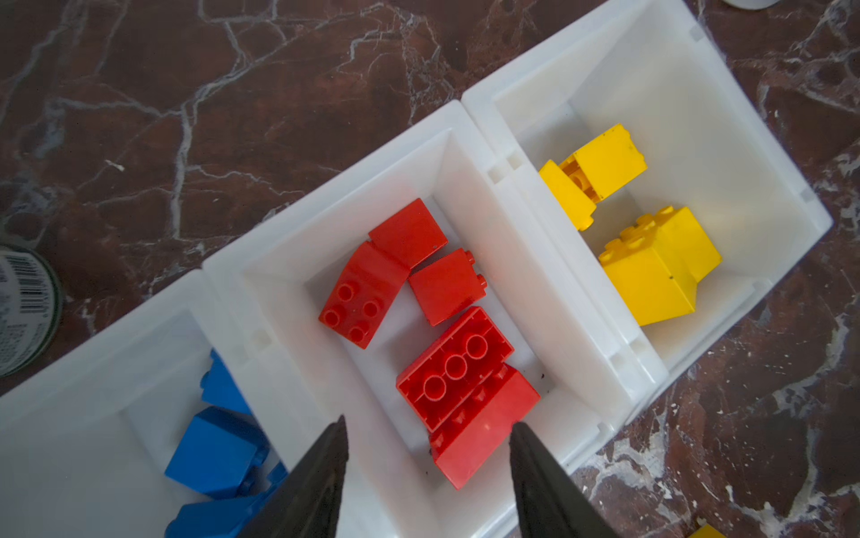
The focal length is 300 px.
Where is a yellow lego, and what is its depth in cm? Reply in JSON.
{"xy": [604, 165], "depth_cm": 18.3}
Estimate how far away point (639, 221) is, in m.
0.21
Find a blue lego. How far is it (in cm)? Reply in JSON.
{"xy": [222, 449], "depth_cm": 16.5}
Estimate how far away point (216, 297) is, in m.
0.11
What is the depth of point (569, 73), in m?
0.16
